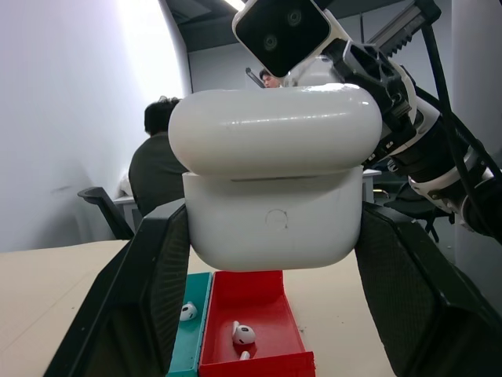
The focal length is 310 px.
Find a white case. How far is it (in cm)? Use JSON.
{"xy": [273, 188], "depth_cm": 8.5}
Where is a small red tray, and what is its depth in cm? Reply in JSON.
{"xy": [271, 314], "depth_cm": 33.0}
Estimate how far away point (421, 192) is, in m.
0.27
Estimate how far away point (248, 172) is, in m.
0.08
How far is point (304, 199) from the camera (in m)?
0.09
